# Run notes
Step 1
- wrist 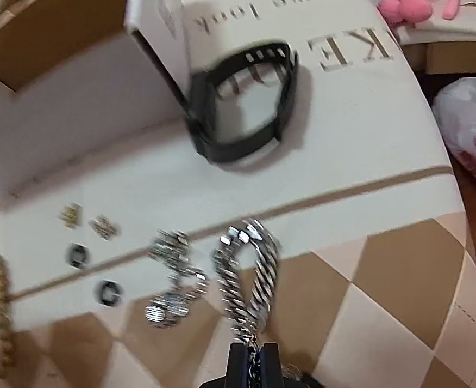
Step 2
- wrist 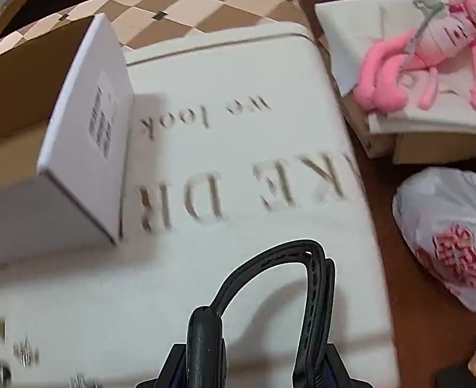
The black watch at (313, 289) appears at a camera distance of 11.5 centimeters.
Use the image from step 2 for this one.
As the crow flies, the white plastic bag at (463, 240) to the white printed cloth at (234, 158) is 43.5 centimeters.
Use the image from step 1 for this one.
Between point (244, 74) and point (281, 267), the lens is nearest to point (281, 267).
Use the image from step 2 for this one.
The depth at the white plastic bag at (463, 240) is 43.6 centimeters.
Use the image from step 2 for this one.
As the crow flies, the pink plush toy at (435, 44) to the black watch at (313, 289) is 68.6 centimeters.
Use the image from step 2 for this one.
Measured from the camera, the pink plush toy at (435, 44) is 56.2 centimeters away.
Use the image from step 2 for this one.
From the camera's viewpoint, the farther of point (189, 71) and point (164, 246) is point (189, 71).
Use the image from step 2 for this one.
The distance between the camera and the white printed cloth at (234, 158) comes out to 19.1 centimeters.
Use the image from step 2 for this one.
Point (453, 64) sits 59.0 centimeters from the camera.
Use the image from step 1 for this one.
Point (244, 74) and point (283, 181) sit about 7.5 centimeters from each other.
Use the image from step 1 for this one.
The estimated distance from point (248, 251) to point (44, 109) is 13.0 centimeters.
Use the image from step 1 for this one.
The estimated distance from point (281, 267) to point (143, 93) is 11.1 centimeters.
